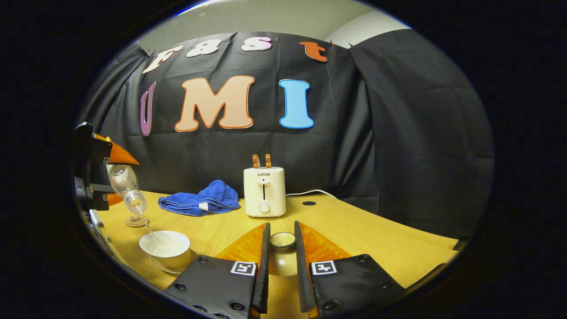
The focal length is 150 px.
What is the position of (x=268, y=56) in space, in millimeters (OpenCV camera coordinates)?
(-97, -727, 623)

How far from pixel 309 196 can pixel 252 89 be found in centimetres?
69.2

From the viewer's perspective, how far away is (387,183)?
627 mm

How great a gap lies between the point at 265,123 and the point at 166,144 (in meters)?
0.521

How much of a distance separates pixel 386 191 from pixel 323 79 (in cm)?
82.9

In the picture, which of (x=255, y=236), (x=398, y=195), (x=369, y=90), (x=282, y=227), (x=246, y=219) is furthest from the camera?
(x=369, y=90)

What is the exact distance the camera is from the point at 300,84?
0.676 m

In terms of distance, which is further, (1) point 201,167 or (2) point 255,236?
(1) point 201,167

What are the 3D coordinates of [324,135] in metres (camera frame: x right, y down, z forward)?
(0.210, -0.160, 0.701)

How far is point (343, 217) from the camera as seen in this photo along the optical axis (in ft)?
1.319

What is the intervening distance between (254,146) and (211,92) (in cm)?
38.9

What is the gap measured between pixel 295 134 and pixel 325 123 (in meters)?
0.183

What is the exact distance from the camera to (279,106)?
2.169ft

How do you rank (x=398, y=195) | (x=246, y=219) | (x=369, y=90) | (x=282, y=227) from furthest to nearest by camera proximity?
(x=369, y=90), (x=398, y=195), (x=246, y=219), (x=282, y=227)

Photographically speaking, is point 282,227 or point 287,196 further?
point 287,196

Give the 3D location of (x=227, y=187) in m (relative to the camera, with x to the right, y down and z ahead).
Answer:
(-0.271, 0.133, 0.634)

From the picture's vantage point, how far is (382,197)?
25.70 inches

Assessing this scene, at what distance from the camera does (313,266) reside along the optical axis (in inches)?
2.43

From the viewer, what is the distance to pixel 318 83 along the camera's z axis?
70.0 centimetres

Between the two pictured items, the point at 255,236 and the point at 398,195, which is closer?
the point at 255,236

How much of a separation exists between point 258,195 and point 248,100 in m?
0.506

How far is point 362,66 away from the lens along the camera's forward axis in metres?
0.690

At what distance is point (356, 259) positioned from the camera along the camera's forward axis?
2.36 inches
